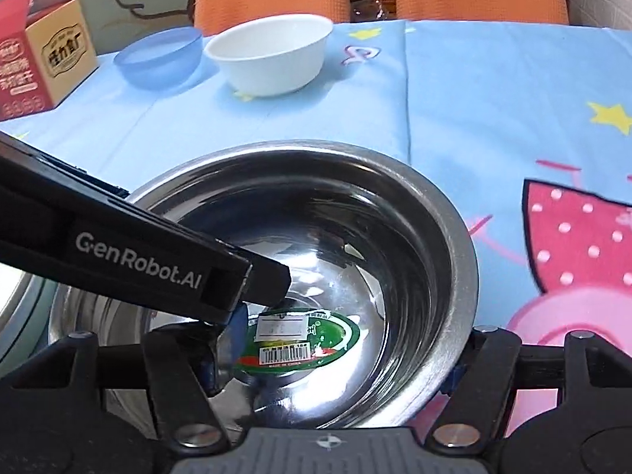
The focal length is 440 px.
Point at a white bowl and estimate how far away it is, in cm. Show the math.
Position in the image: (260, 60)
Edge pixels: (220, 68), (325, 43)
Apparent span = sqrt((325 - 220)^2 + (68 - 43)^2) = 108 px
Physical span: about 8.5 cm
Distance from the camera = focal length * physical span / apparent span = 440 * 8.5 / 108 = 34.6 cm
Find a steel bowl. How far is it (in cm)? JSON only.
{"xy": [378, 252], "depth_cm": 15.6}
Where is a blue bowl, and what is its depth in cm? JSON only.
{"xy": [161, 60], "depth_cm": 37.3}
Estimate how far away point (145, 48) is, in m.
0.434
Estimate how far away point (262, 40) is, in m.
0.398
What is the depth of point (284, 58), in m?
0.320
